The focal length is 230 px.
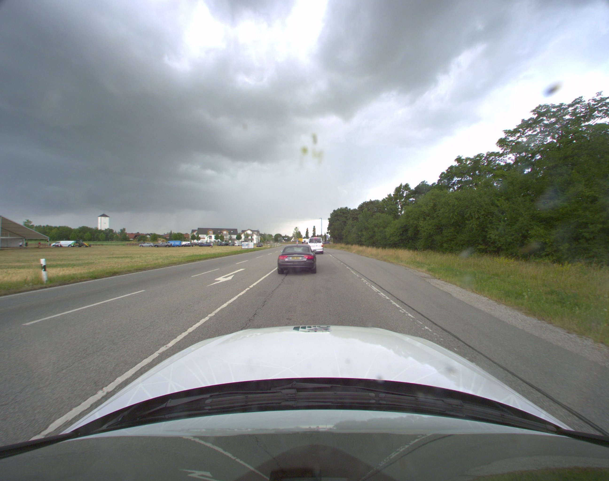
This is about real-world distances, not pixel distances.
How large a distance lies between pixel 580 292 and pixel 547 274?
256 cm

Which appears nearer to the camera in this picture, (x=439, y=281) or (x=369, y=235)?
(x=439, y=281)

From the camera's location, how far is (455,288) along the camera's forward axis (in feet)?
25.7

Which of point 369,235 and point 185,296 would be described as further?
point 369,235

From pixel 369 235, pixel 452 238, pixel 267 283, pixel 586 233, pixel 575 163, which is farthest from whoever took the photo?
pixel 369 235

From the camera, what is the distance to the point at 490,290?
7.11 metres

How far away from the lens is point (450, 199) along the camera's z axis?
61.7 ft

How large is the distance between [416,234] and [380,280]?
72.5 ft

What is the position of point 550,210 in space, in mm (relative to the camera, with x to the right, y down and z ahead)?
(13069, -1513, 12330)

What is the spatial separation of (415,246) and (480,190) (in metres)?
9.56

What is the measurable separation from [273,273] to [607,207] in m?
14.2

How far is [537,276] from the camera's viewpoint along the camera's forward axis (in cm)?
858

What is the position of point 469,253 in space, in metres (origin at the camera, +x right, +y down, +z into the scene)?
(11.92, 1.02, 16.91)

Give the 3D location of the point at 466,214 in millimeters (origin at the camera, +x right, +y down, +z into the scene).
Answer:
(11617, -1814, 16790)

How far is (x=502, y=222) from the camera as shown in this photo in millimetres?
14189

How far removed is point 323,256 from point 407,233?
1297 cm

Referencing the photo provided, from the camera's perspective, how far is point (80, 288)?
811 centimetres

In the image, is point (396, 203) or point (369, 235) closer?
point (369, 235)

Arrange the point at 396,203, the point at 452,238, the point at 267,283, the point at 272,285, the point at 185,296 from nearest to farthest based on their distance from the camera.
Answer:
1. the point at 185,296
2. the point at 272,285
3. the point at 267,283
4. the point at 452,238
5. the point at 396,203

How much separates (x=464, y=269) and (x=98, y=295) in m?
15.9

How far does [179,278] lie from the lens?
10.2 meters

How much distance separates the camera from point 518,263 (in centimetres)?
1126

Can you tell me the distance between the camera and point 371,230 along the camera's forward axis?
40.2 metres
